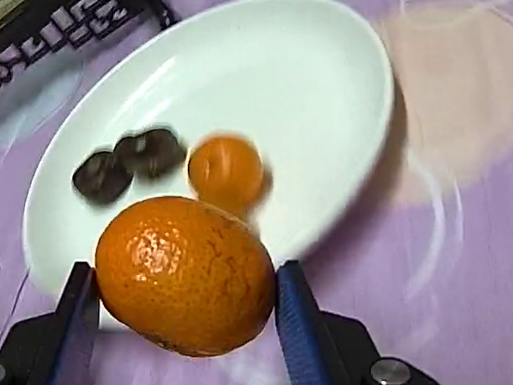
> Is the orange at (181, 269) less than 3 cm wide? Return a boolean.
False
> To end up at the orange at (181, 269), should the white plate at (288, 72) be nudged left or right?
Left
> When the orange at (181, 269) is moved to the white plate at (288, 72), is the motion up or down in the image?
Up
